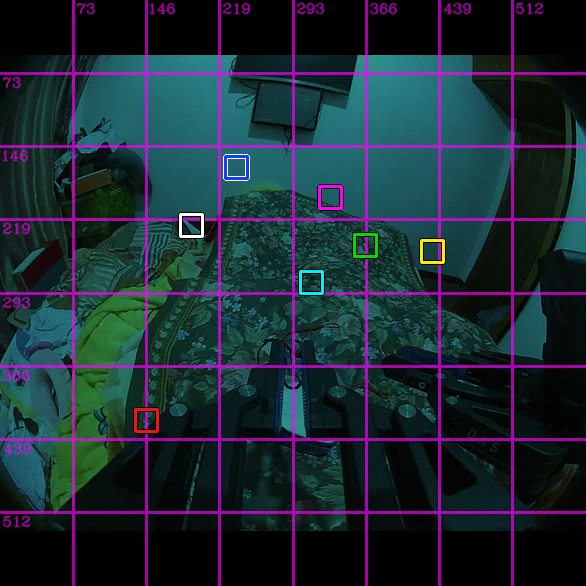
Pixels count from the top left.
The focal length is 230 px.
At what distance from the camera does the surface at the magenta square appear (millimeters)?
About 1462 millimeters.
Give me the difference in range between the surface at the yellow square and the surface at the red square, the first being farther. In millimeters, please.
About 1581 millimeters.
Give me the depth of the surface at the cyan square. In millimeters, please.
About 414 millimeters.
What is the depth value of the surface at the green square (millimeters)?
About 759 millimeters.
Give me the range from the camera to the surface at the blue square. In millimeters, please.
About 1280 millimeters.
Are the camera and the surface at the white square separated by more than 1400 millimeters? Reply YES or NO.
NO.
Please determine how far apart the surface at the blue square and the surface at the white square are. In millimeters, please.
About 668 millimeters.
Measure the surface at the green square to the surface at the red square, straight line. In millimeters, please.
About 778 millimeters.
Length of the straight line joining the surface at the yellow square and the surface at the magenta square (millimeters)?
About 1104 millimeters.
